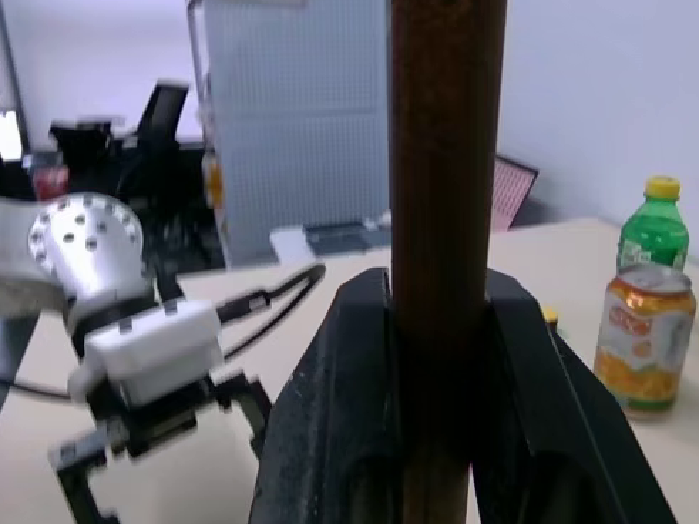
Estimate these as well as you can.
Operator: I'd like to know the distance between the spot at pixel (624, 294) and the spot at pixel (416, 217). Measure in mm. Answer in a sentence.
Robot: distance from the spot at pixel (624, 294) to the spot at pixel (416, 217) is roughly 410 millimetres
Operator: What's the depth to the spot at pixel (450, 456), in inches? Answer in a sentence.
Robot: The spot at pixel (450, 456) is at a depth of 3.2 inches.
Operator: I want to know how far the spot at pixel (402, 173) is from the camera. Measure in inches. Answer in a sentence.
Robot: In camera coordinates, the spot at pixel (402, 173) has a depth of 2.7 inches.
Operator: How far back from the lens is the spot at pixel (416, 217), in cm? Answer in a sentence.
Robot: The spot at pixel (416, 217) sits 6.8 centimetres from the camera.
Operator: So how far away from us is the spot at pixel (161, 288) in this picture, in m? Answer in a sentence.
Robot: From where the picture was taken, the spot at pixel (161, 288) is about 0.313 metres away.
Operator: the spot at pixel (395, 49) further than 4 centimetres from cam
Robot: yes
